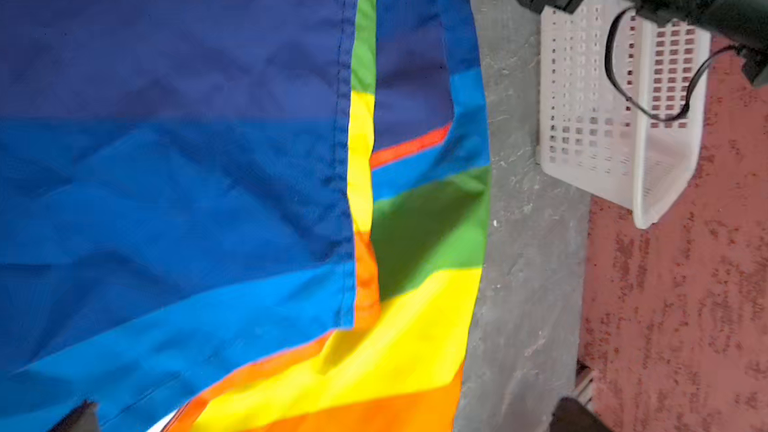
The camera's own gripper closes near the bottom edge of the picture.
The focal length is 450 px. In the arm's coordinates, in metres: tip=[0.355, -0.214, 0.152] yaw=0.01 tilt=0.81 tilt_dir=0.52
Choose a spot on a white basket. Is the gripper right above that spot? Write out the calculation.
White basket: pixel (623, 156)
Where the gripper would land: (134, 293)
Offset right in the image ≈ 0.407 m
Offset up in the image ≈ 0.027 m
Image right, in the arm's axes = (cos(yaw), sin(yaw)) = (cos(0.01), sin(0.01)) = (1.000, 0.010)
Image up, in the arm's axes = (-sin(yaw), cos(yaw)) = (-0.010, 1.000)
Move = offset right × image right + offset up × image up = 0.407 × (1.000, 0.010) + 0.027 × (-0.010, 1.000) = (0.407, 0.031) m
Target = tip + move = (0.355, -0.214) + (0.407, 0.031) = (0.762, -0.183) m
Distance to move = √(0.407² + 0.031²) = 0.408 m
Lined up (within 0.02 m)? 0.408 ≥ 0.02, so no
